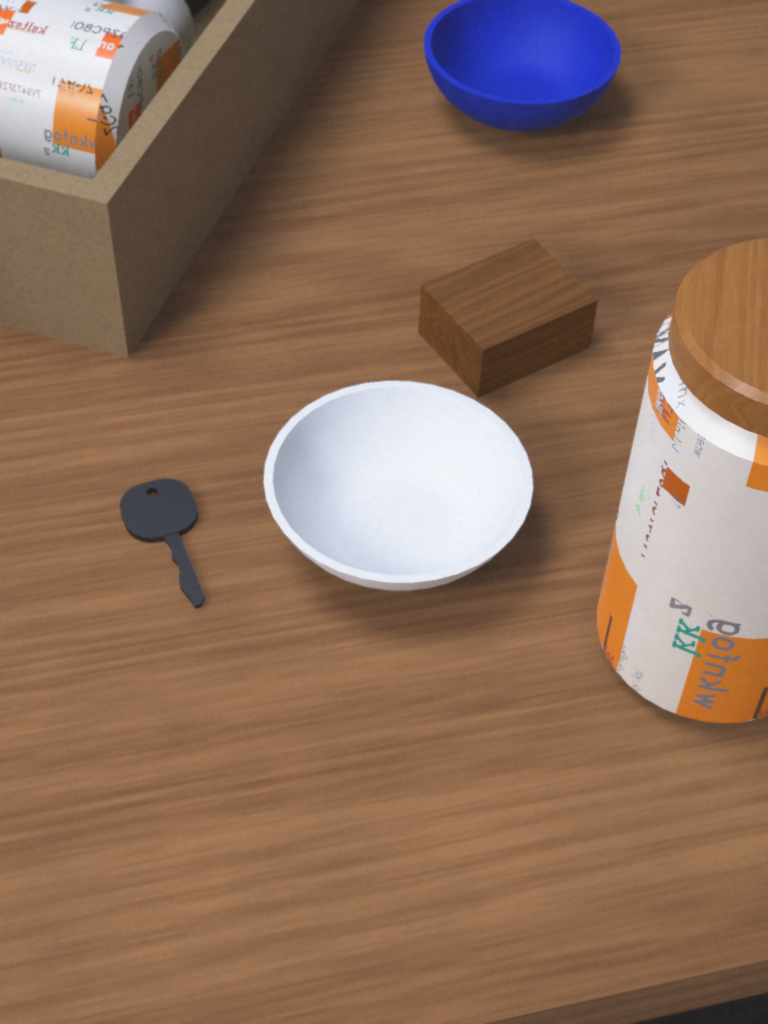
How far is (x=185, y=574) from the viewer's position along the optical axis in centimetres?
53.3

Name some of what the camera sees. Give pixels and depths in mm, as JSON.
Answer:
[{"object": "bowl", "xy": [398, 484], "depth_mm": 559}]

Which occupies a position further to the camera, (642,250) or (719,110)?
(719,110)

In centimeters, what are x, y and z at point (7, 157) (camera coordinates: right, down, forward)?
(-14.9, -14.0, 61.4)

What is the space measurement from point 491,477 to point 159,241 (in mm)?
164

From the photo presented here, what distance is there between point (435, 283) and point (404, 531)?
0.357ft

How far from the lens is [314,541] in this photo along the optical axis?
53.3cm

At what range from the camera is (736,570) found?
17.24 inches

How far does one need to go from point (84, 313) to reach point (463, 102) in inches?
7.88

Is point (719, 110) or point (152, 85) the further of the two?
point (719, 110)

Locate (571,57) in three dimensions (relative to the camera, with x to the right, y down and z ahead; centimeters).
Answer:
(8.7, -21.1, 72.2)

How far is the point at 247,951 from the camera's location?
0.448 metres

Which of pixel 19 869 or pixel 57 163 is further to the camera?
pixel 57 163

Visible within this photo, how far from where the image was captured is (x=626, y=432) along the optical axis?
1.917 ft

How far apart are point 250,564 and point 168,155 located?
0.539 feet

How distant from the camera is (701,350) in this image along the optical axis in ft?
1.323

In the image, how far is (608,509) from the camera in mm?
560

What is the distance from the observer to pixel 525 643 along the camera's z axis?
0.521m
